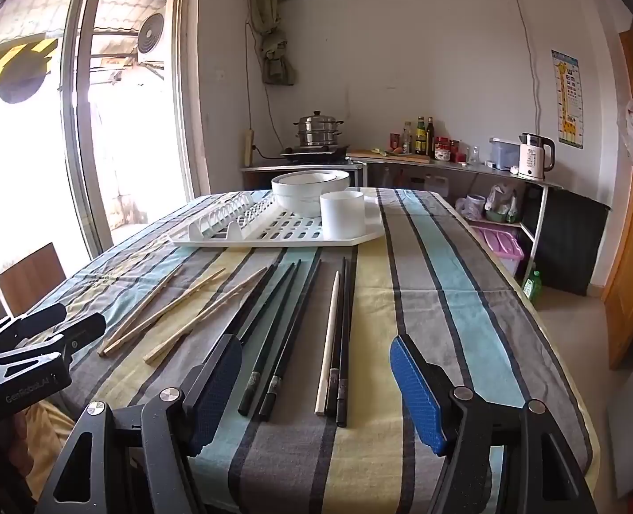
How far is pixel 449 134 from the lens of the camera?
4.795 ft

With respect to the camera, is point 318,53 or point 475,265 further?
point 318,53

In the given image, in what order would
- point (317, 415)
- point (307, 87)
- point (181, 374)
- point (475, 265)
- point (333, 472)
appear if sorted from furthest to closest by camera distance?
point (307, 87), point (475, 265), point (181, 374), point (317, 415), point (333, 472)

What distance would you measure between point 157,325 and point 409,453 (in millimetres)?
265

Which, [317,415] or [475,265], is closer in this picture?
[317,415]

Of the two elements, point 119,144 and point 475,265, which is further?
point 119,144

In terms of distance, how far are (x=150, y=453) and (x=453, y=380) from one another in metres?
0.20

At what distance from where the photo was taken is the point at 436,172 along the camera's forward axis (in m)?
1.54

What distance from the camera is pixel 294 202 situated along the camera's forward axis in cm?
49.3

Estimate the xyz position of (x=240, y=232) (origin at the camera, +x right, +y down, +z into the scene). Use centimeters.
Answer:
(-12.2, -4.0, 42.8)

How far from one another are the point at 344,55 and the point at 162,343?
1.96m

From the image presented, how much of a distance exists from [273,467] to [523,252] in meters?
1.66

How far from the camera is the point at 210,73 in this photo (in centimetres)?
116.4

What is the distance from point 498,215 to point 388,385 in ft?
5.42

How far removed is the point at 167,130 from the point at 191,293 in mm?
1392

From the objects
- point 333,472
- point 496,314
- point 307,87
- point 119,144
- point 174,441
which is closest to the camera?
point 174,441

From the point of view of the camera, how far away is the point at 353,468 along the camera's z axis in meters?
0.12

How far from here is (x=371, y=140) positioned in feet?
5.50

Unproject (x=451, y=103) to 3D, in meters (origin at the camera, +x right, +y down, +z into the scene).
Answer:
(0.852, -0.980, 1.372)

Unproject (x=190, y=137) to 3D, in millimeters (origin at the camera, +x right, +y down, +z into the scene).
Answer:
(-673, -653, 1257)

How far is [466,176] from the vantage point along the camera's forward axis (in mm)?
1526

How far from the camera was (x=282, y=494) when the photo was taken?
109 mm

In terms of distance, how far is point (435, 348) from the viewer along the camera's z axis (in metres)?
0.21
